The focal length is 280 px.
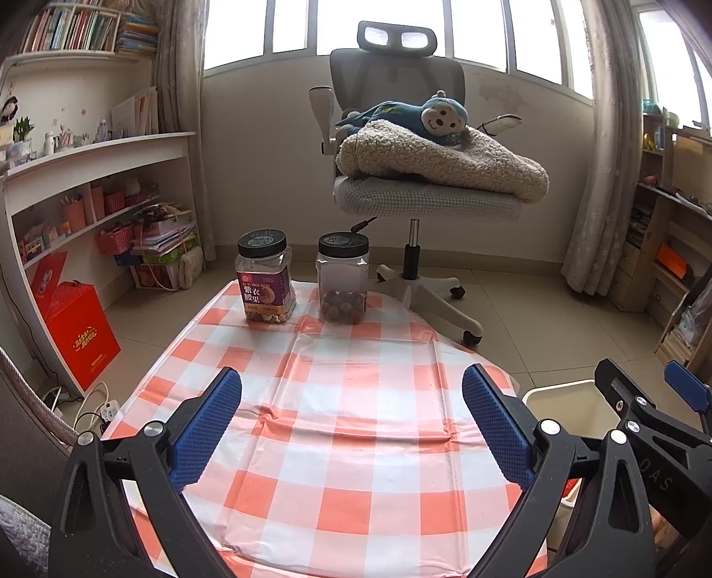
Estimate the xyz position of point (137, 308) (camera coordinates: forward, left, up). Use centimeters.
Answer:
(104.0, 104.4, -8.8)

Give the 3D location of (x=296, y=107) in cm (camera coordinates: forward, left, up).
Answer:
(109.6, 27.5, 85.5)

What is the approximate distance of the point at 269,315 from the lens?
0.540 metres

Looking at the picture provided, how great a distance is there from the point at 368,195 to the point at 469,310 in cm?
73.3

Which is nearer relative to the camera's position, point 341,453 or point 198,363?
point 341,453

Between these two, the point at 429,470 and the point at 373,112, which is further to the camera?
the point at 373,112

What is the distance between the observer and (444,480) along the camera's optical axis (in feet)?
0.876

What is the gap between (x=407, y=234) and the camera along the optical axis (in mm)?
1385

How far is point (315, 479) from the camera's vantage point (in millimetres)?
272

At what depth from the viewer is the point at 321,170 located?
4.078 feet

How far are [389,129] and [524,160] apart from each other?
36.4 centimetres

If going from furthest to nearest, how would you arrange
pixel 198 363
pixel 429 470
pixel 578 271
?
pixel 578 271, pixel 198 363, pixel 429 470

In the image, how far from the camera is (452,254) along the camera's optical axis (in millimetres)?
1395

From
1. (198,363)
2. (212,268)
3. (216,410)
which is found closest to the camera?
(216,410)

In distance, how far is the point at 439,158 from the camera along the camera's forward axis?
0.535 metres

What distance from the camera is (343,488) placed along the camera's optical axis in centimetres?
26.3

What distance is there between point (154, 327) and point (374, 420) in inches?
40.84

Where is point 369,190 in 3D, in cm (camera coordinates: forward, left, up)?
(55.2, -2.8, 20.1)

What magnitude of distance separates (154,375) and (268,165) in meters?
1.135

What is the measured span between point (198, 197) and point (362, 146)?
1.070 m

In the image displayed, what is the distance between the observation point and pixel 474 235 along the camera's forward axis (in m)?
1.346

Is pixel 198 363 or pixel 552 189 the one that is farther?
pixel 552 189

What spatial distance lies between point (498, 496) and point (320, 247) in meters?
0.481
